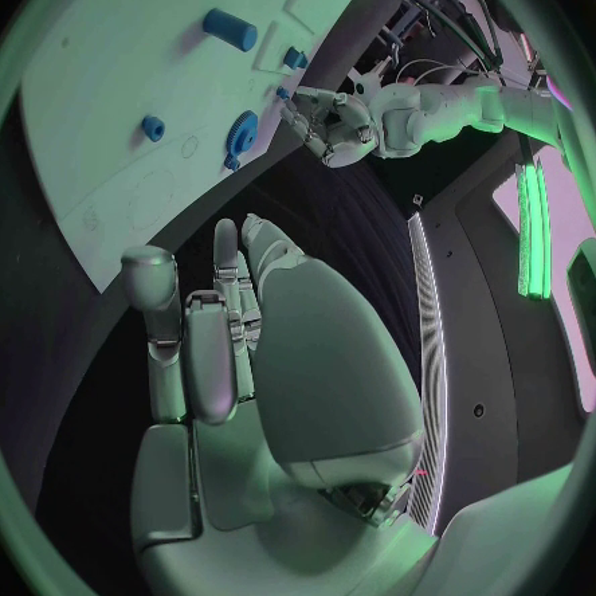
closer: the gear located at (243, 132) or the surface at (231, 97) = surface at (231, 97)
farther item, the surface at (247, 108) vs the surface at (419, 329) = surface at (419, 329)
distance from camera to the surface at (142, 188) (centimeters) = 11.8
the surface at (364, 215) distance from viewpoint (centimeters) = 150.2
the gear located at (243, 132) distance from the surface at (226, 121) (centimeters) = 3.6
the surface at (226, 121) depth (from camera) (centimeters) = 17.0
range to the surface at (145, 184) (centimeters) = 11.9
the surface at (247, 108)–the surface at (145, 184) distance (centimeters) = 16.0
